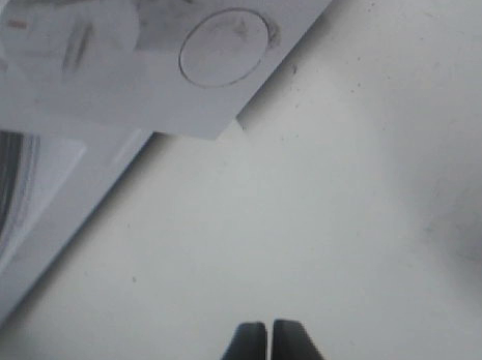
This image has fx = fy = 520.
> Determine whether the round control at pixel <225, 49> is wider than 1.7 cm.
Yes
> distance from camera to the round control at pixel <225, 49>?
188 mm
